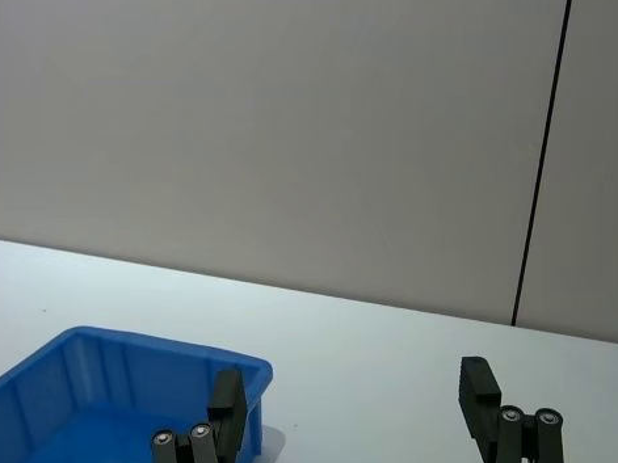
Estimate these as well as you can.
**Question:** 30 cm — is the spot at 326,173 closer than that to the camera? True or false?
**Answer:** False.

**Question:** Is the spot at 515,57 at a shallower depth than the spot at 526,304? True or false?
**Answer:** True.

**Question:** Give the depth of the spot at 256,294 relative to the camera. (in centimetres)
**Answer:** It's about 61.1 cm away.

